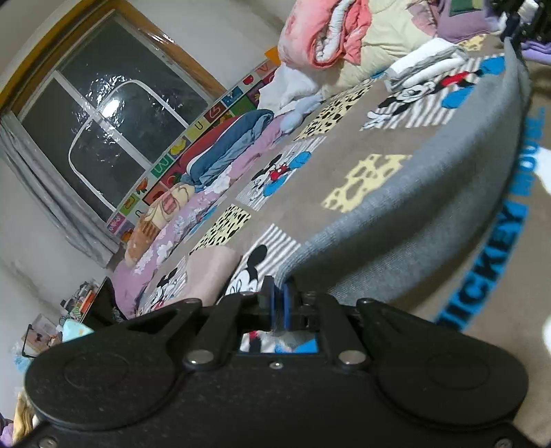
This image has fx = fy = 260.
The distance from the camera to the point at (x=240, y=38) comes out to 1.59 m.
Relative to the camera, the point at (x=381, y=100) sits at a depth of 0.60 m.
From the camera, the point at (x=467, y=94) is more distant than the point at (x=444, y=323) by 0.16 m.
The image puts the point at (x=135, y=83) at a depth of 1.42 m.
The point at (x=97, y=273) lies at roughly 1.53 m from the camera.
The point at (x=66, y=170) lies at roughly 1.34 m from the camera.
